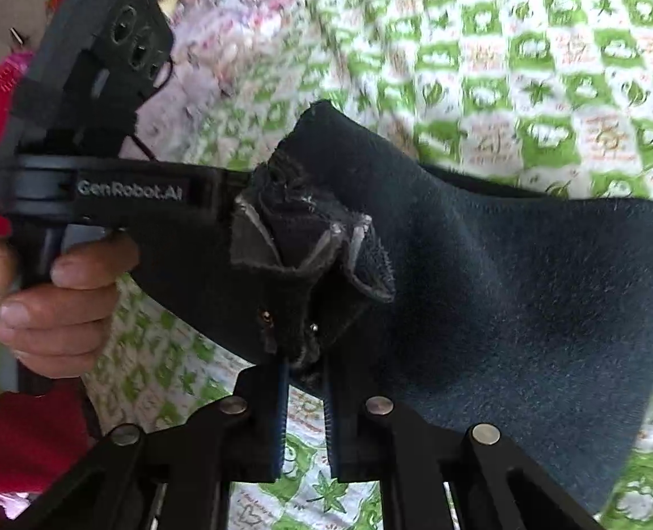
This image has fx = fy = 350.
The green-and-white checked bedsheet seen at (561, 45) — depth? Tell me briefly.
About 18.1 cm.
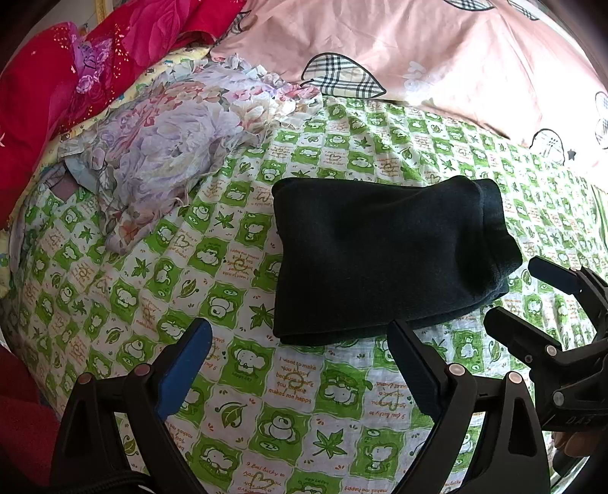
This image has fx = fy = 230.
The crumpled floral cloth seen at (163, 144) — depth? Tell me briefly.
About 25.7 cm.
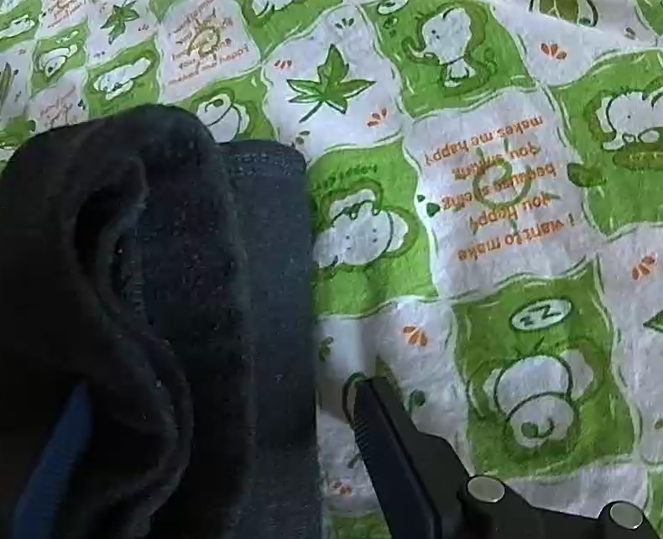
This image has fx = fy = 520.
Pixel (510, 252) — depth? Tell me briefly.
About 11.8 cm.
